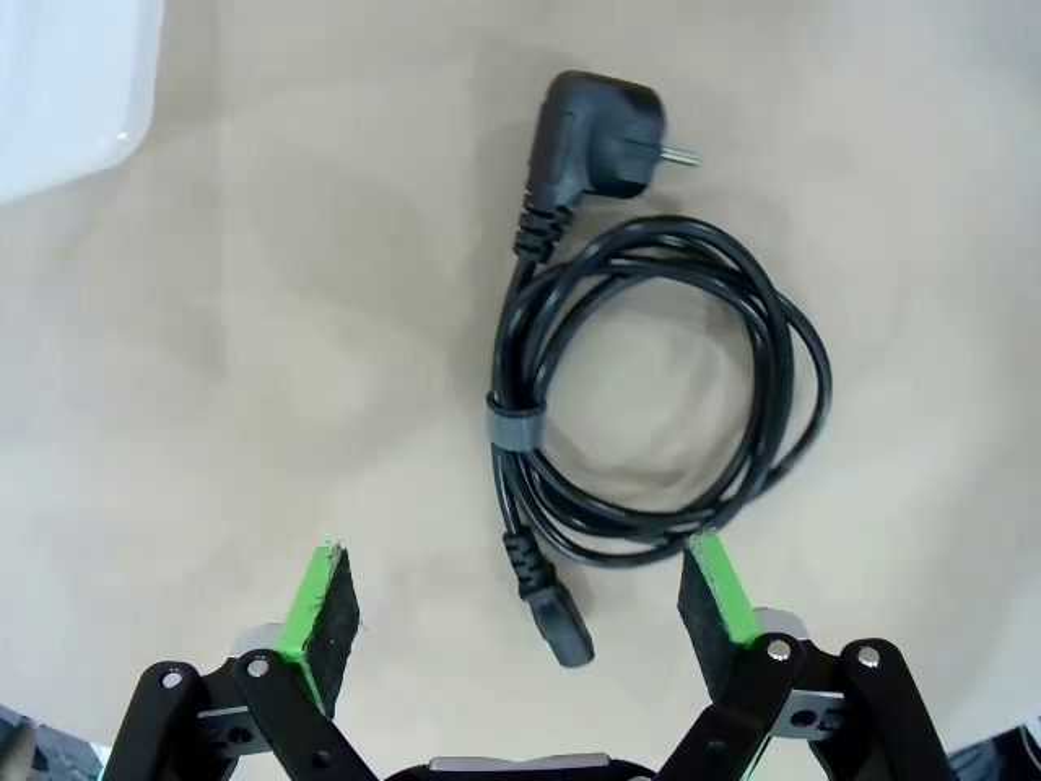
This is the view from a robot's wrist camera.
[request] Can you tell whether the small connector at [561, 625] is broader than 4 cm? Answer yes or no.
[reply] No
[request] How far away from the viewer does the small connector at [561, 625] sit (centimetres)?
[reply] The camera is 22.5 cm from the small connector at [561, 625].
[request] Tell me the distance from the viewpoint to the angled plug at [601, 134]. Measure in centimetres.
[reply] The depth is 15.3 cm.
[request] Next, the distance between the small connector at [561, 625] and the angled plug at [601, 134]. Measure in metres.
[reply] About 0.180 m apart.
